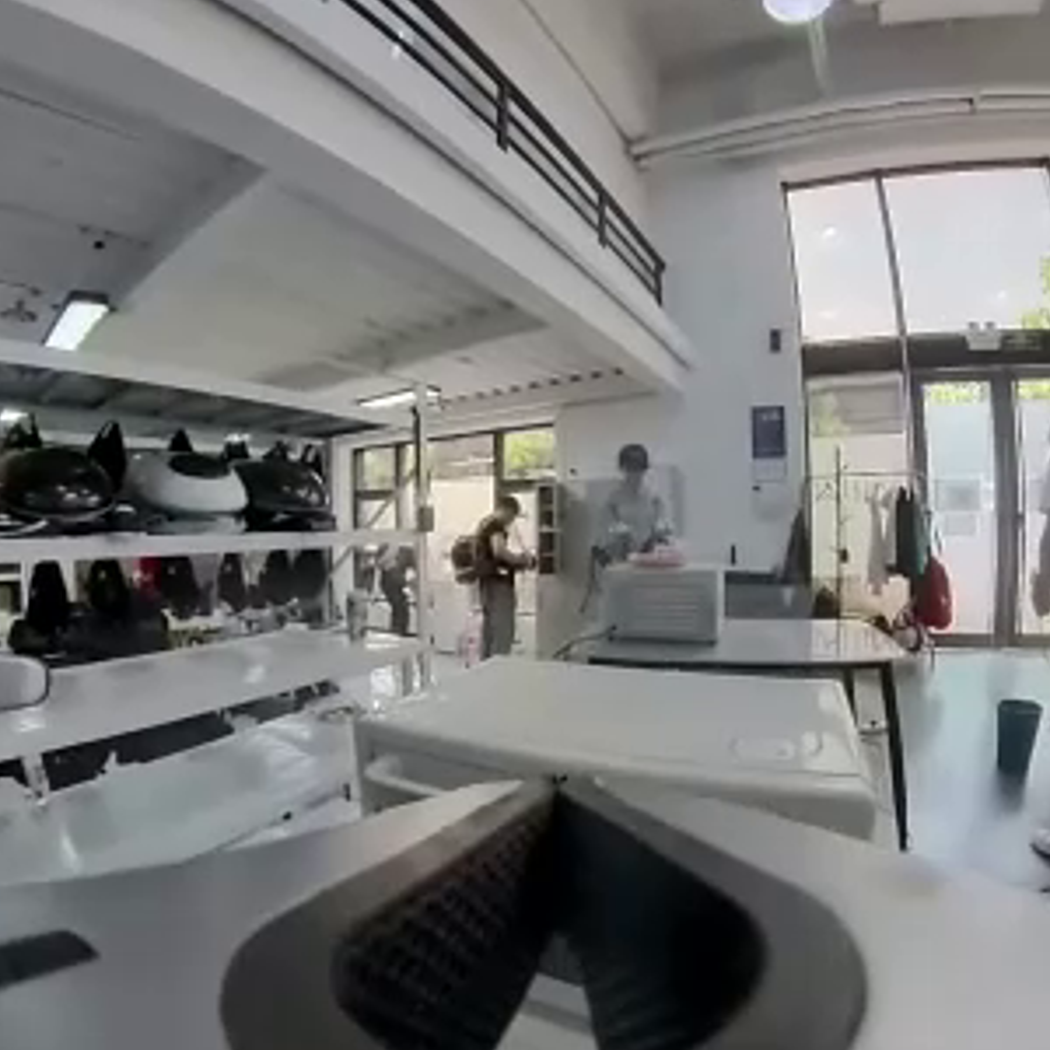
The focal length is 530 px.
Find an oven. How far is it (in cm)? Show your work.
Location: (663, 603)
Endpoints: (603, 603), (722, 603)
Apparent size = 722 - 603 = 119 px
True size ≈ 44.3 cm
Distance from the camera = focal length · true size / apparent size = 530 · 44.3 / 119 = 197.3 cm
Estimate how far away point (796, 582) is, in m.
4.269
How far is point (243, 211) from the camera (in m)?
1.716
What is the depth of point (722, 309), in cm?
463.5
